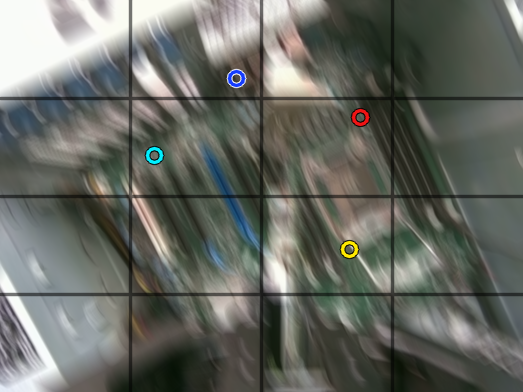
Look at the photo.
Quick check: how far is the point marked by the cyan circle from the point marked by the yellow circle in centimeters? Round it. Around 22 centimeters
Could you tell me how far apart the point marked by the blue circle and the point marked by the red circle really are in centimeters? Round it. Around 13 centimeters
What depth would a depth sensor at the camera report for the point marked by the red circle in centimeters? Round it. Around 33 centimeters
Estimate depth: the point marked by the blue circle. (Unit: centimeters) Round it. Around 31 centimeters
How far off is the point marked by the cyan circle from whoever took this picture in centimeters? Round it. Around 32 centimeters
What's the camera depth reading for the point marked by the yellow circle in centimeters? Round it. Around 33 centimeters
